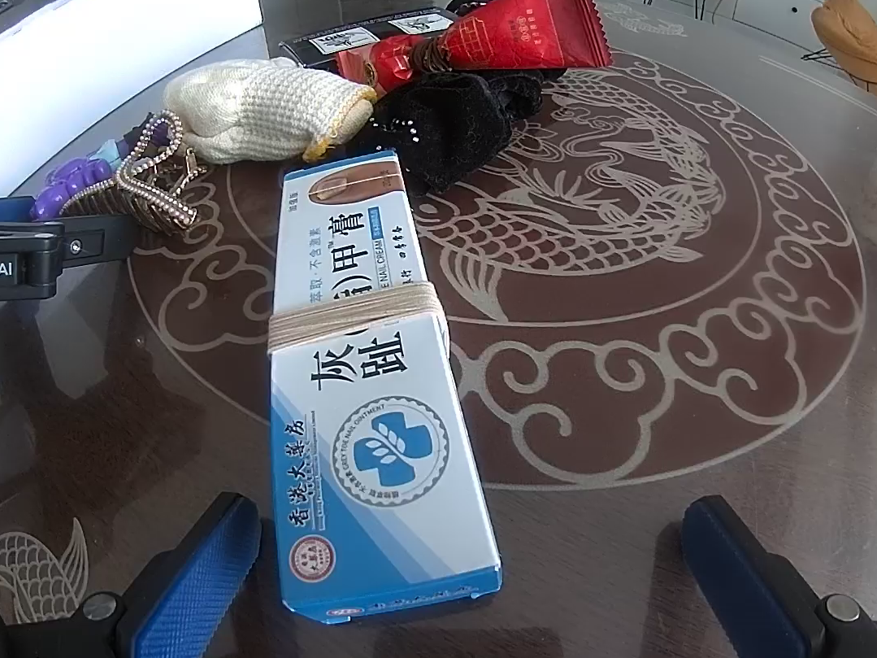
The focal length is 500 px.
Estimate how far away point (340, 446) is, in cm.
9.7
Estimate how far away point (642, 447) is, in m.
0.127
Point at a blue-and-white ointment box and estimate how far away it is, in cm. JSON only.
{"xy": [371, 382], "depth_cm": 10.7}
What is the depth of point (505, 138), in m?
0.183
